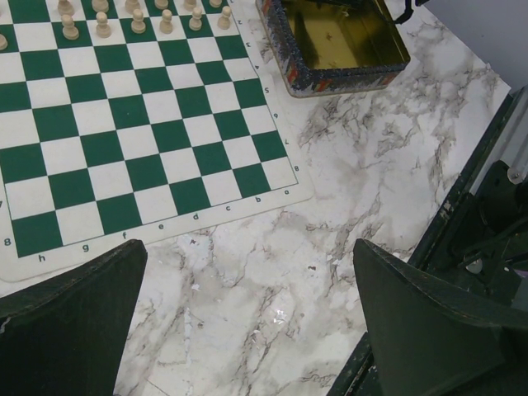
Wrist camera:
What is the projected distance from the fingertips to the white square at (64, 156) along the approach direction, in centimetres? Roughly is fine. Close to 19 centimetres.
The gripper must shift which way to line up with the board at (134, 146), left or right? Left, that's it.
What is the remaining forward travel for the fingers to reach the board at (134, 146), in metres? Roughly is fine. Roughly 0.22 metres ahead of the tips.
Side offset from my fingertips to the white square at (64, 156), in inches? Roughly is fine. Around 8 inches to the left.
